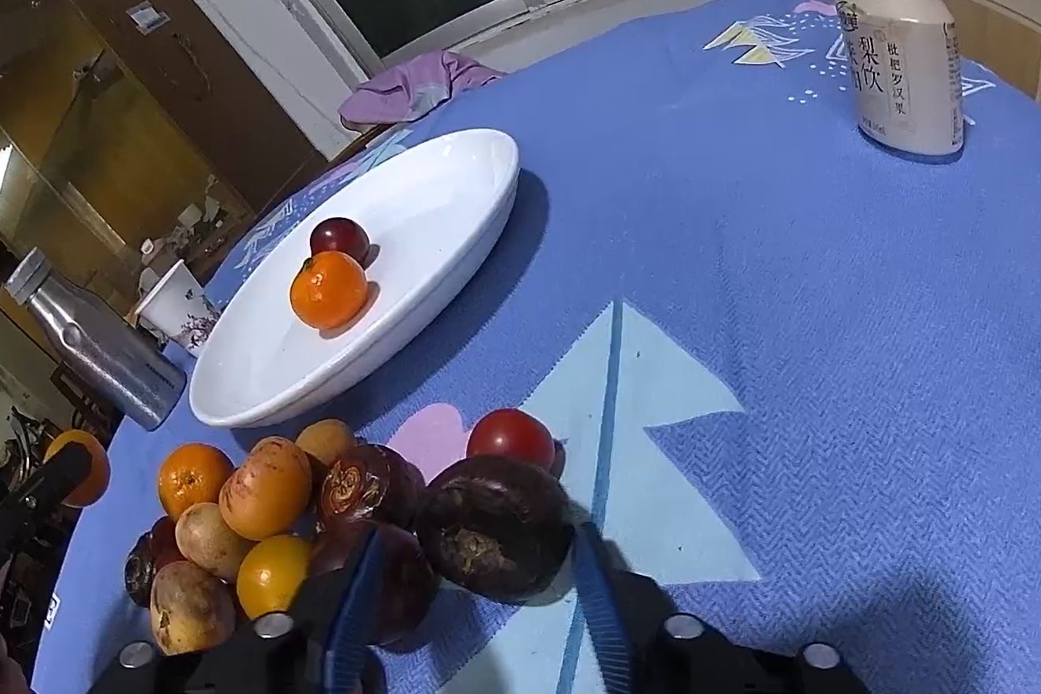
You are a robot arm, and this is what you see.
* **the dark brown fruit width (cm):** 4
